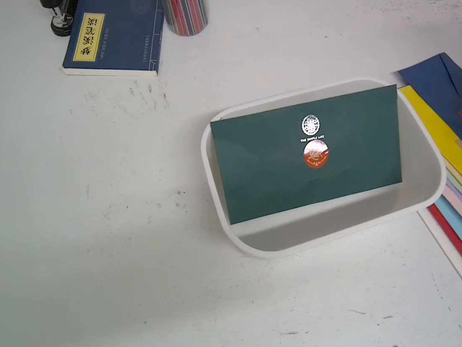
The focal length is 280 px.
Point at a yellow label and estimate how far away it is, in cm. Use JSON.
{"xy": [93, 19], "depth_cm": 42.7}
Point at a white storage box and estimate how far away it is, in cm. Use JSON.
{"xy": [273, 236], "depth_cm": 32.8}
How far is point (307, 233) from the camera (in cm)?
33.1
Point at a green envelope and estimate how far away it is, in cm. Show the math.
Pixel: (316, 151)
Edges: (220, 173), (398, 136)
Size in the image = sqrt((398 - 220)**2 + (173 - 136)**2) = 182 px
Actual size ~ 20.4 cm
Depth = focal length * actual size / size in the image = 280 * 20.4 / 182 = 31.4 cm
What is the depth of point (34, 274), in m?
0.303
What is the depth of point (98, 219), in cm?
32.8
